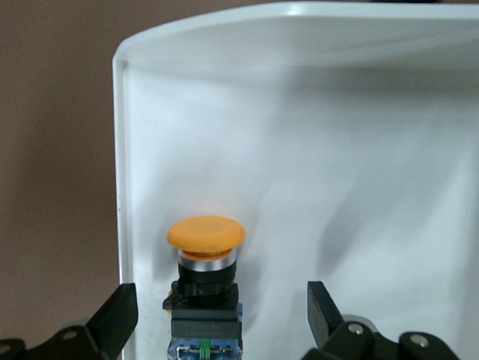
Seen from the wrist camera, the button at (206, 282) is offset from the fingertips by 0.009 metres to the left.
